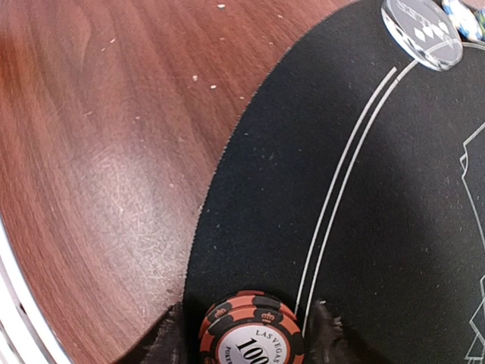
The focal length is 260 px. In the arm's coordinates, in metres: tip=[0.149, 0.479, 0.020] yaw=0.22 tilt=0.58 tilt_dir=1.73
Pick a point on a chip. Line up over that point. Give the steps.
Chip: at (255, 335)
Where the gripper would land: (250, 317)
Error right in the picture ≈ 0.001 m
Error up in the picture ≈ -0.003 m
Picture right, in the arm's axes = (cos(yaw), sin(yaw)) = (cos(0.22), sin(0.22)) = (0.976, 0.218)
Picture up, in the arm's axes = (-sin(yaw), cos(yaw)) = (-0.218, 0.976)
Move = error right * picture right + error up * picture up = 0.001 * (0.976, 0.218) + (-0.003) * (-0.218, 0.976) = (0.002, -0.003) m
Target = tip + move = (0.149, 0.479) + (0.002, -0.003) = (0.151, 0.476) m
Length of the move = sqrt(0.002^2 + (-0.003)^2) = 0.004 m
Lined up already (within 0.02 m)? 0.004 < 0.02, so yes
